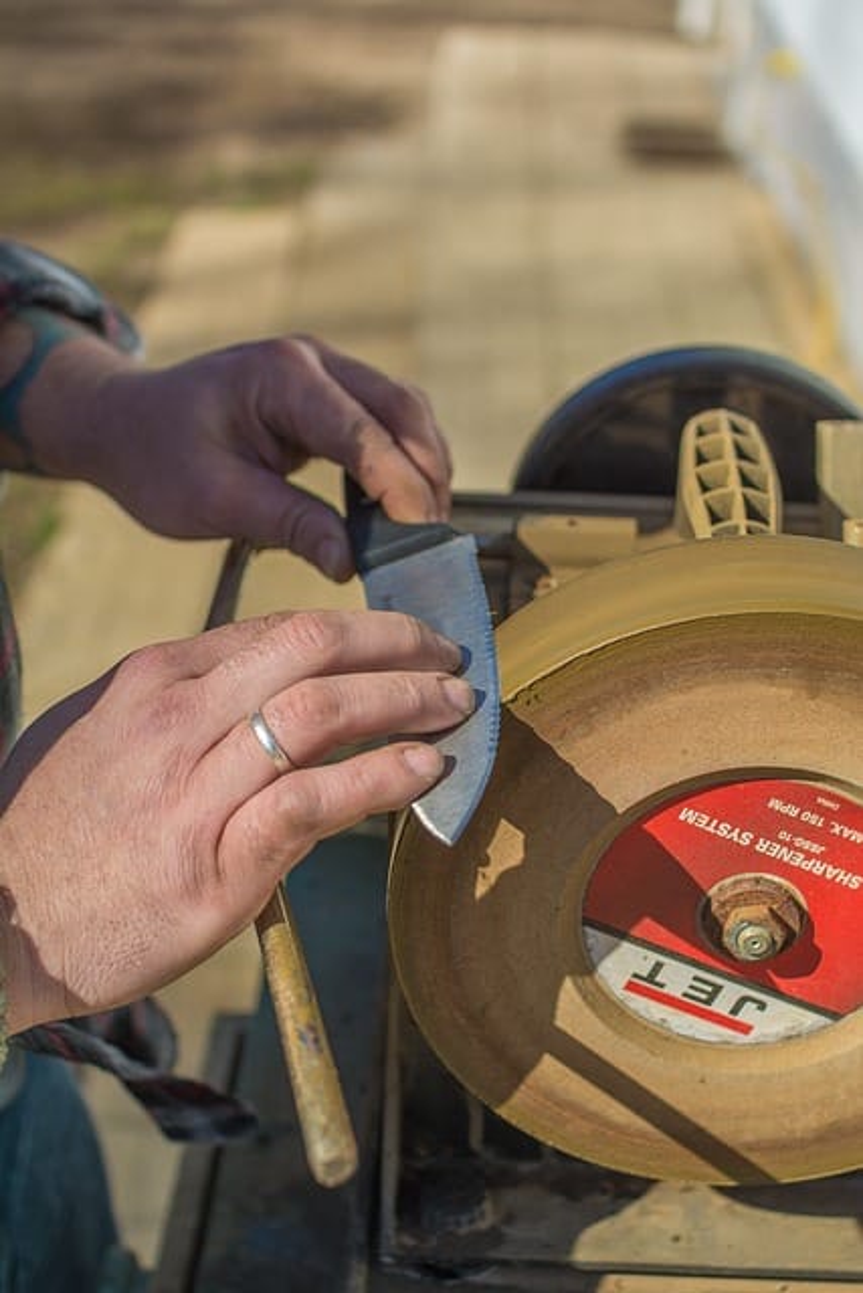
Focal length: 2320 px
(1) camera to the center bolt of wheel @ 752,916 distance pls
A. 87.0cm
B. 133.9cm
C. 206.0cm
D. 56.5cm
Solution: A
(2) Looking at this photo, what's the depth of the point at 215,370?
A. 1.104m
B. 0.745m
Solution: A
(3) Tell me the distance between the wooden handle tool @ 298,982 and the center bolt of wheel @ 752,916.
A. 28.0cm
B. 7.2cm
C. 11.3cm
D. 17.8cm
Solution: D
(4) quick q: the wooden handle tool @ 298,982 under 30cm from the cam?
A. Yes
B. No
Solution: B
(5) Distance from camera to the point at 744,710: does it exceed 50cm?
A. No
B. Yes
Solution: B
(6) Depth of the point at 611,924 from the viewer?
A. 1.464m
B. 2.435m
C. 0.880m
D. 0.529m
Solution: C
